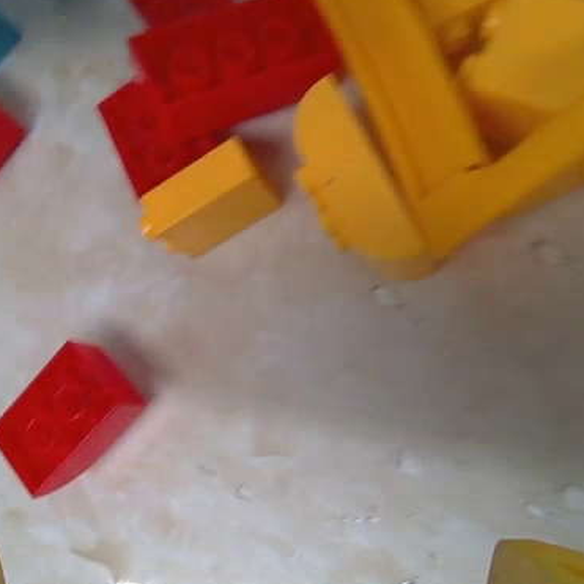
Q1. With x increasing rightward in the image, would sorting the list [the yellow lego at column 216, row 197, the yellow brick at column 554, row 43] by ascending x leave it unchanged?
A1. yes

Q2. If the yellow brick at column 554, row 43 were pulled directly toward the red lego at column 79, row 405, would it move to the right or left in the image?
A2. left

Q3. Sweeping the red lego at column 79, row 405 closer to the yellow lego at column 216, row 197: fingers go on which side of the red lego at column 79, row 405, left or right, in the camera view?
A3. left

